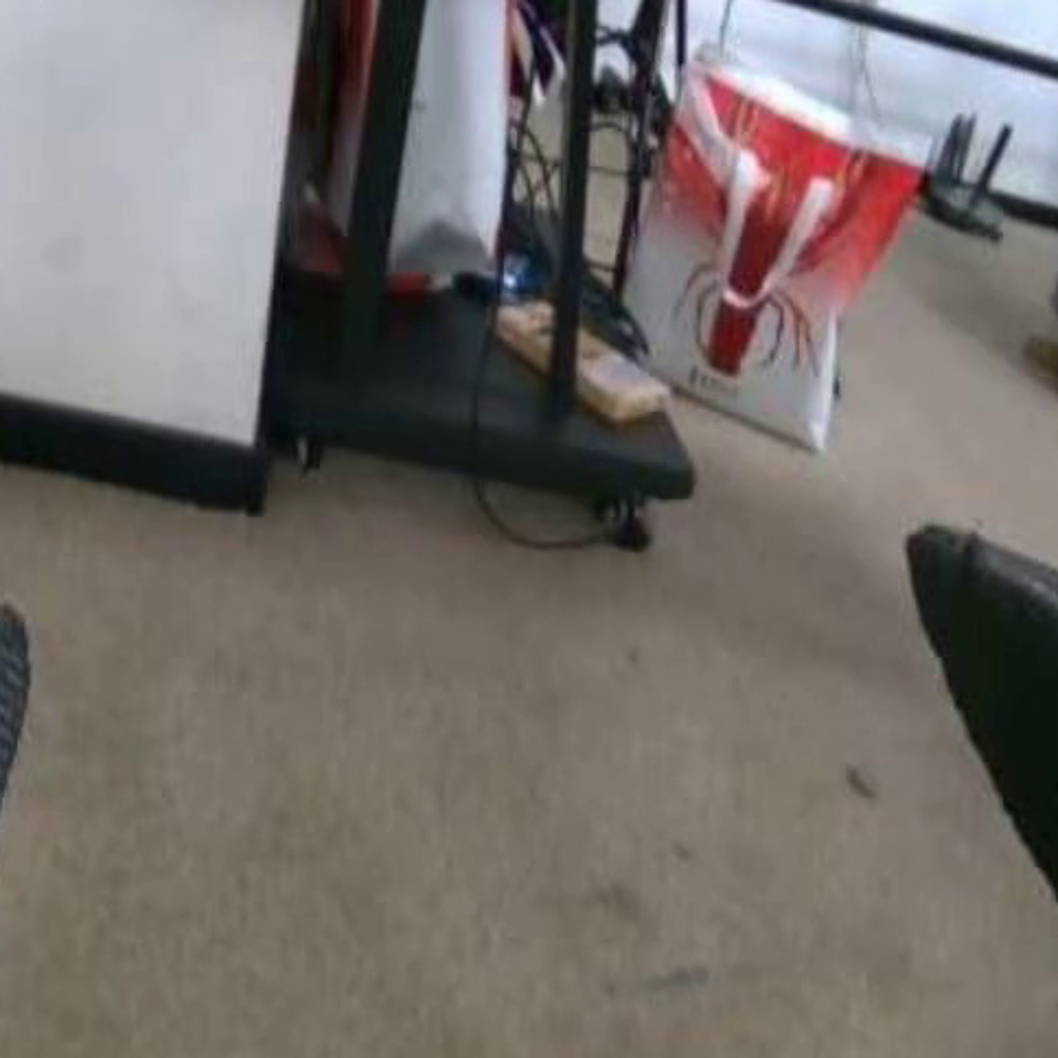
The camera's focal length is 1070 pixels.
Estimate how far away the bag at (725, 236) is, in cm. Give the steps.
True size ≈ 25.8 cm
Opposite edges: (646, 208), (861, 285)
Apparent size = sqrt((861 - 646)^2 + (285 - 208)^2) = 228 px
Depth = focal length * true size / apparent size = 1070 * 25.8 / 228 = 121.1 cm
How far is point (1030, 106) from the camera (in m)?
2.813
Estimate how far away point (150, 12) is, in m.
0.769
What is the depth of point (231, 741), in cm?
70.6
